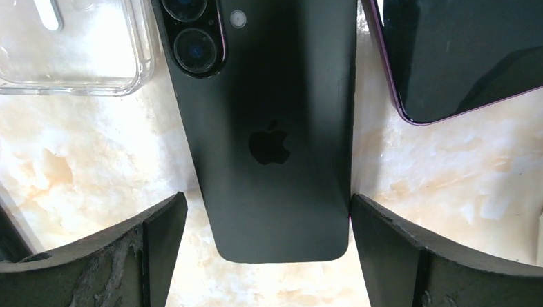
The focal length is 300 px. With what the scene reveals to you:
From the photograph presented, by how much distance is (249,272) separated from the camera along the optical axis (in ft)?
0.60

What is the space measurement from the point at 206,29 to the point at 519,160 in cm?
14.7

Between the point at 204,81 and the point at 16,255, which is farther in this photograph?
the point at 16,255

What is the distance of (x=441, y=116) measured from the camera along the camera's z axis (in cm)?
12.0

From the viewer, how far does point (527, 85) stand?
111 millimetres

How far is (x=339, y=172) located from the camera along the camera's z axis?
0.13 m

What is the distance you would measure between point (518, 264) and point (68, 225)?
205 millimetres

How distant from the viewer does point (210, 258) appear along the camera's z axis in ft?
0.58

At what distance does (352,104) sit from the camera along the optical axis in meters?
0.11

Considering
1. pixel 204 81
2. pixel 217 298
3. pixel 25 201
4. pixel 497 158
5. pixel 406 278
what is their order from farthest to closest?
pixel 217 298, pixel 25 201, pixel 497 158, pixel 204 81, pixel 406 278

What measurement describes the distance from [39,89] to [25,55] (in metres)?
0.01

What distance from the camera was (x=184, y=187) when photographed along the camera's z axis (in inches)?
6.03

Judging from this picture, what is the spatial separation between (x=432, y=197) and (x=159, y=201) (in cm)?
14.1

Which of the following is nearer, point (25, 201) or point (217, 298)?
point (25, 201)

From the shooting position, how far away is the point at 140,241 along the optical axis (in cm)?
9.7

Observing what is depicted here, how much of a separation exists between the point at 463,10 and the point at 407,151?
0.06 m

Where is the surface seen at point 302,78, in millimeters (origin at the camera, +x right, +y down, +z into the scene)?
(11, -26, 106)

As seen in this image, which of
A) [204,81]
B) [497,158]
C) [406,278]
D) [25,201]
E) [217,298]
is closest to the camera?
[406,278]

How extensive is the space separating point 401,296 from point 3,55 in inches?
6.97

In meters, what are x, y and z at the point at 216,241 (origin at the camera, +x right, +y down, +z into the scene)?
(-0.028, 0.045, 0.153)

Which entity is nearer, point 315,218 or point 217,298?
point 315,218

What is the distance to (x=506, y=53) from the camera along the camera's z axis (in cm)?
10.6

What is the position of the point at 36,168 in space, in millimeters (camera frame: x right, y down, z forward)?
(-120, 8, 153)
